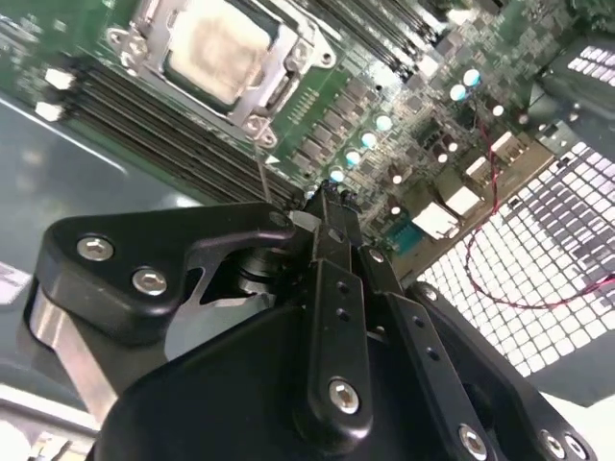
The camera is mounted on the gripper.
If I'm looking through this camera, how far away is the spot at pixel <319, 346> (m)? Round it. The camera is 0.07 m from the spot at pixel <319, 346>.
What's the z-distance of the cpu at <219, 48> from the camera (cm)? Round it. Estimated at 19 cm.
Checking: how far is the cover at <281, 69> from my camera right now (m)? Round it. It's 0.20 m away.
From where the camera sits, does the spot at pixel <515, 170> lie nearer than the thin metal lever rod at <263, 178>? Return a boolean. True
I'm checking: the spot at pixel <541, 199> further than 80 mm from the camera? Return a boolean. True
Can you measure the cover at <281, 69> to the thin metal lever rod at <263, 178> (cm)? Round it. Approximately 7 cm.
